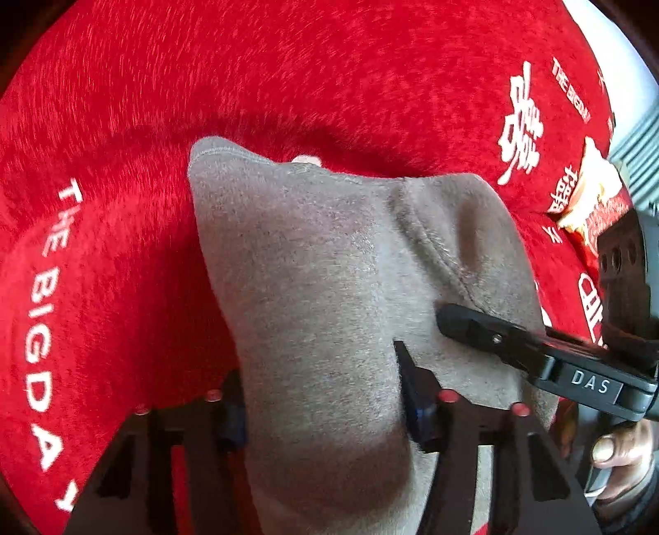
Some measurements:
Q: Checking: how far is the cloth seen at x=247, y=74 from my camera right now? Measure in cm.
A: The camera is 11.5 centimetres from the cloth seen at x=247, y=74.
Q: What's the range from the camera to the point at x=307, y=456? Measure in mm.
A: Somewhere near 70 millimetres.
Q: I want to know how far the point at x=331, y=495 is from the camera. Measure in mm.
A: I'd say 63 millimetres.
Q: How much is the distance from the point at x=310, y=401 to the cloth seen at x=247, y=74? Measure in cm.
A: Somewhere around 18.1 centimetres.
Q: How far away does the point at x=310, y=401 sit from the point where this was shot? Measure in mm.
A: It's about 78 millimetres away.
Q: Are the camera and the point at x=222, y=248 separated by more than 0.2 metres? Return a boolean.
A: False
